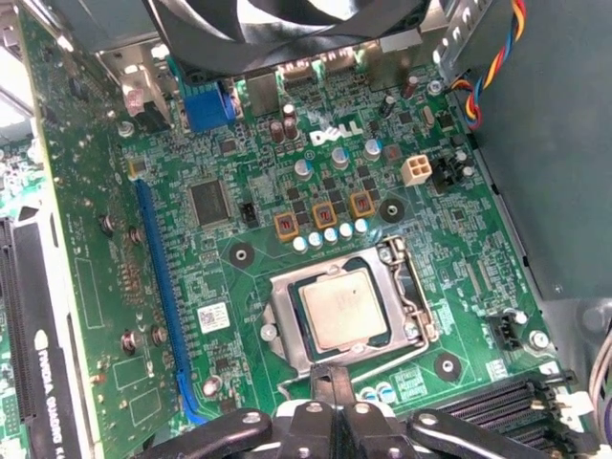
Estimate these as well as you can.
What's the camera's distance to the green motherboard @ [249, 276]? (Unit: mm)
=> 175
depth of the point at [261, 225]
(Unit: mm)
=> 181
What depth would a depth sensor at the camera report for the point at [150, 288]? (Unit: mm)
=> 154
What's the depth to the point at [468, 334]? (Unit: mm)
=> 171
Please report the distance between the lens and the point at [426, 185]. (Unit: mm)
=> 185
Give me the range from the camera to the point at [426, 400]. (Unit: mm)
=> 165
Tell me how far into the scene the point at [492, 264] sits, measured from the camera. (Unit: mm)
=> 177
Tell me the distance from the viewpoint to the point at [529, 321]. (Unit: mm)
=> 172
